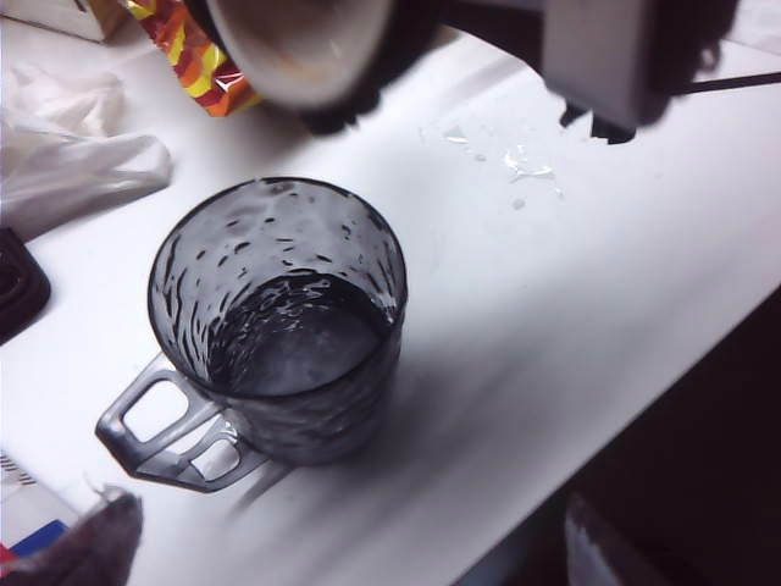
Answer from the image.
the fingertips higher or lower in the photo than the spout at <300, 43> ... lower
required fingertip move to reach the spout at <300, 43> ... 1 cm left, 7 cm up, 5 cm forward
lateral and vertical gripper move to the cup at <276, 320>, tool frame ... 5 cm left, 5 cm down
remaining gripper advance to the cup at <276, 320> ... 14 cm
